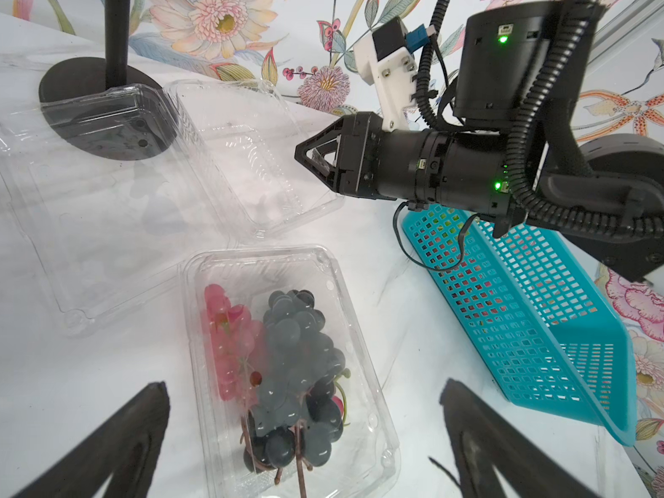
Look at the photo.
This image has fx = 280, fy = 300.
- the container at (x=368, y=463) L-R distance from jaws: 5.4 cm to the right
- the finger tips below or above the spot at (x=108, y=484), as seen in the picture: above
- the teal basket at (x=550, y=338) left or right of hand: right
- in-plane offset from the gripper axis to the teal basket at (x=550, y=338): 25.5 cm to the right, 13.3 cm down
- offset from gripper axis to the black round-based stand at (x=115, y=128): 17.2 cm to the left, 5.6 cm up
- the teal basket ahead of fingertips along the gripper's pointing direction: 15.7 cm
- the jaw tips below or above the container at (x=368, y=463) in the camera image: above
